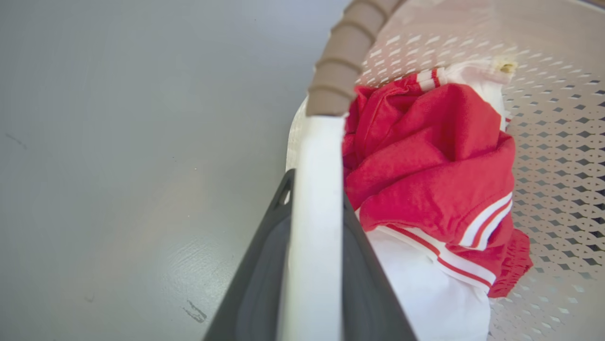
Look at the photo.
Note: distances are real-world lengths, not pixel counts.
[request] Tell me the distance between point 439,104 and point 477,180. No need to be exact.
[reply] approximately 0.05 m
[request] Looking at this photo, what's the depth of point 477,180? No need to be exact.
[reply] approximately 0.13 m
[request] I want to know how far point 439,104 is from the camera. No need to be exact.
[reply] approximately 0.14 m
